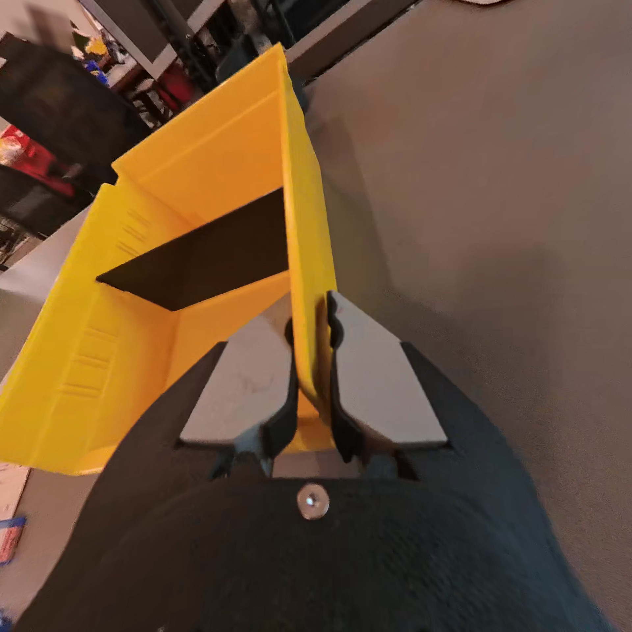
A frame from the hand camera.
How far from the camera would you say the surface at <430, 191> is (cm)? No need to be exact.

Approx. 22 cm

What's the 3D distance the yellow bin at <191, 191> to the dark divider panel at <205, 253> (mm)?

Approx. 133 mm

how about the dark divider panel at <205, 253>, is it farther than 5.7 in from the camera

Yes

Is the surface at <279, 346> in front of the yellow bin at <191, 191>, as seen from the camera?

Yes

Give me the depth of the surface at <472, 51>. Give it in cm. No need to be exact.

Approx. 27 cm

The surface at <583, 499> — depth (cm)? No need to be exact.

Approx. 12 cm

